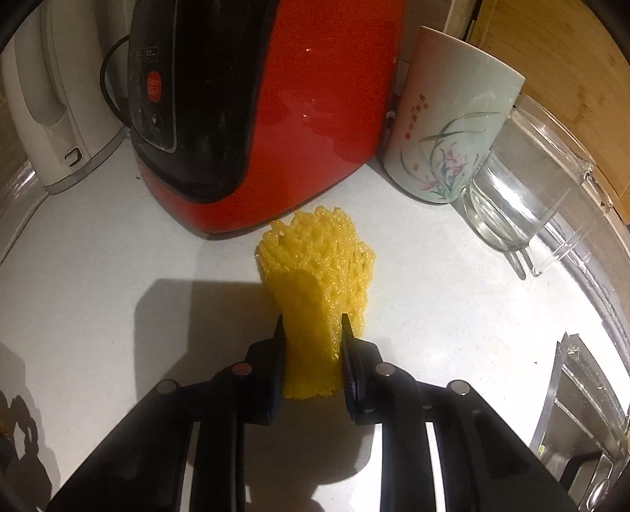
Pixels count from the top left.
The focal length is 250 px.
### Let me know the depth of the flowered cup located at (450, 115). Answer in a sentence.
The distance between the camera and the flowered cup located at (450, 115) comes out to 5.1in.

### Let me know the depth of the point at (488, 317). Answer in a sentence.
The distance between the camera and the point at (488, 317) comes out to 5.8in.

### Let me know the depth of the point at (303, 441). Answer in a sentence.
The distance between the camera and the point at (303, 441) comes out to 3.9in.

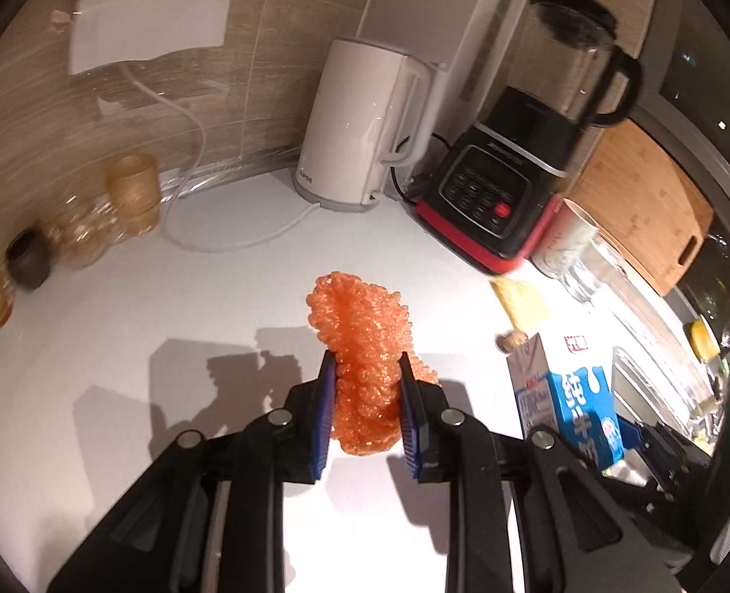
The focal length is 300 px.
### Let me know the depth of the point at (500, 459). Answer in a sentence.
The distance between the camera and the point at (500, 459) comes out to 2.5in.

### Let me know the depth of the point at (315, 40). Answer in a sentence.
The distance between the camera and the point at (315, 40) comes out to 13.7in.

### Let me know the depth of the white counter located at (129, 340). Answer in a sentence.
The distance between the camera and the white counter located at (129, 340) comes out to 8.9in.

